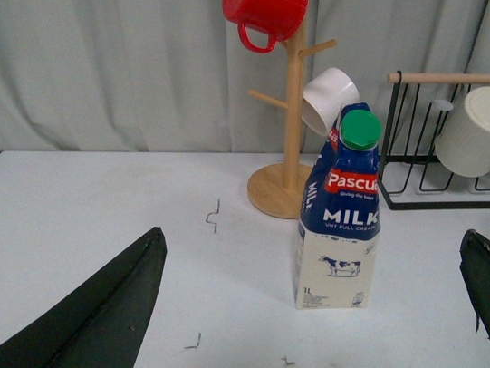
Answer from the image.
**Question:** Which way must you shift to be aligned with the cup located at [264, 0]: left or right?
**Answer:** I'm going with left.

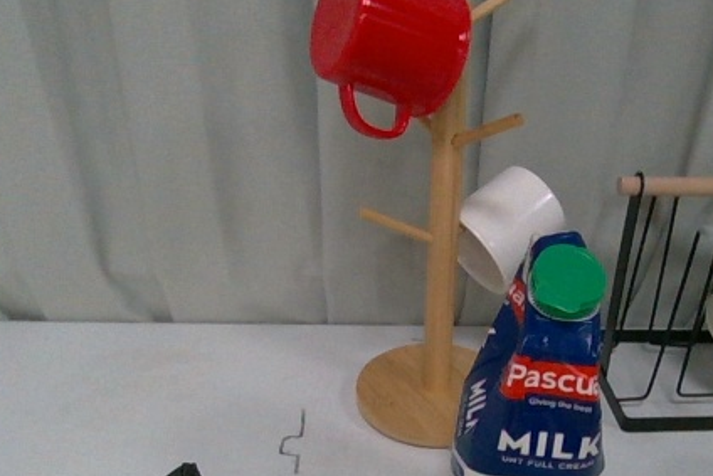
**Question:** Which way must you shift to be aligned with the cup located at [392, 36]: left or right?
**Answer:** I'm going with left.

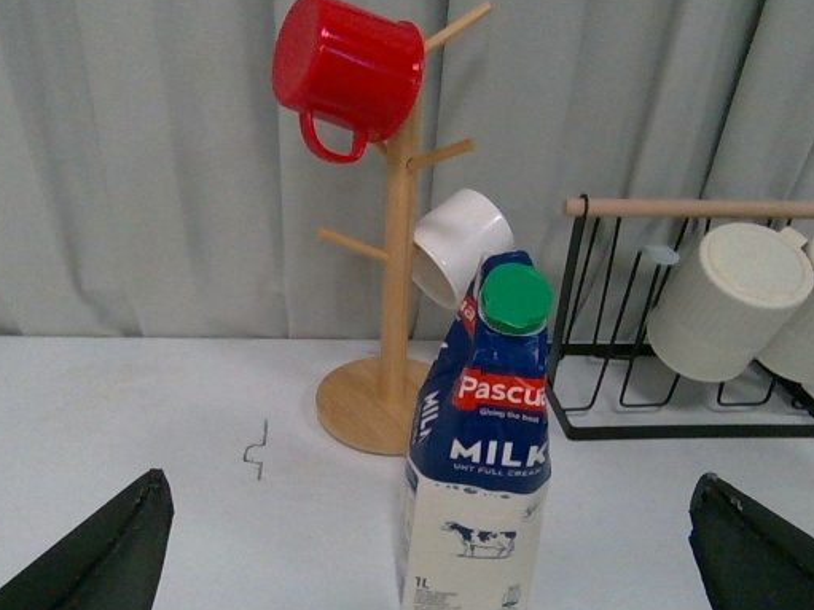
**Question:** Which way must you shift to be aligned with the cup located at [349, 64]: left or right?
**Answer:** I'm going with left.

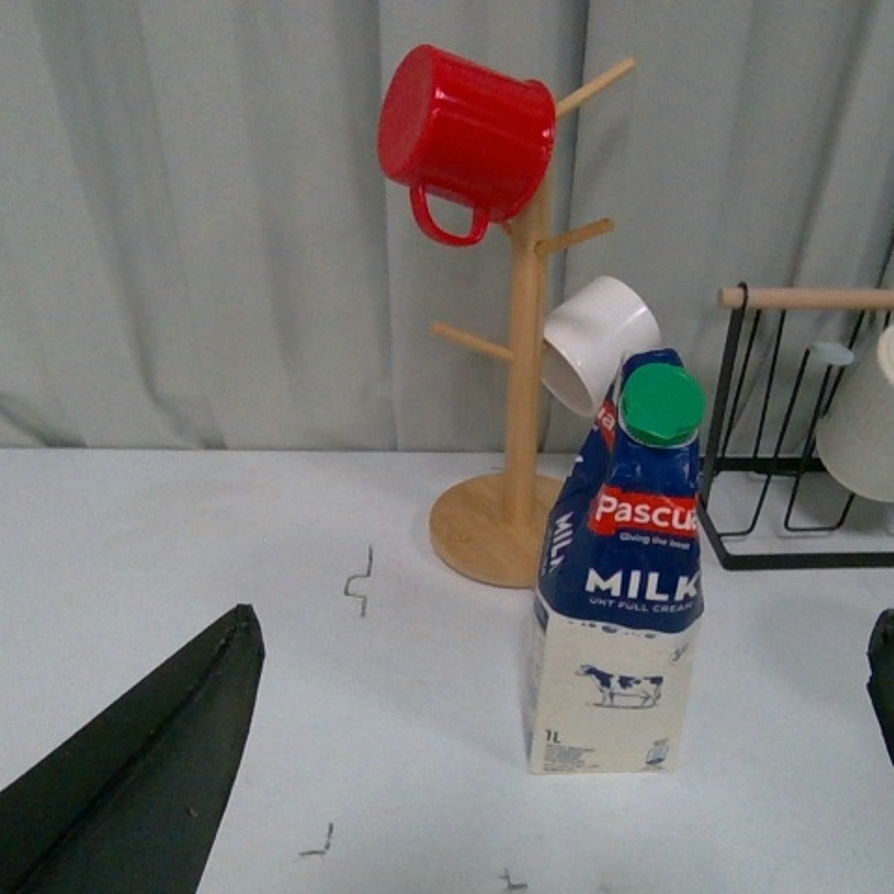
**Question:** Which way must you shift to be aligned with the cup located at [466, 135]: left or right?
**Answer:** I'm going with left.

